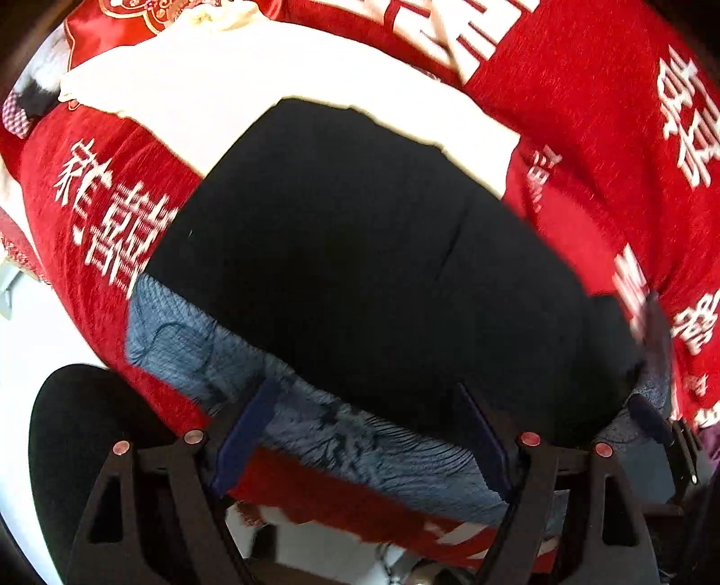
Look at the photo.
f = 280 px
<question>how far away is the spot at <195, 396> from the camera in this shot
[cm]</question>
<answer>It's 10.0 cm away.</answer>
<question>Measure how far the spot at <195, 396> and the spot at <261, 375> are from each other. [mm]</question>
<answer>About 34 mm apart.</answer>
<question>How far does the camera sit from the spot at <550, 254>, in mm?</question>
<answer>Roughly 147 mm from the viewpoint.</answer>
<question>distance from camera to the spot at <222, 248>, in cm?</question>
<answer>Close to 10.7 cm.</answer>
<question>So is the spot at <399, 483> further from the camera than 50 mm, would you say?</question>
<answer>yes</answer>
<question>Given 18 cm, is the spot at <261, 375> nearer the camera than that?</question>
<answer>yes</answer>
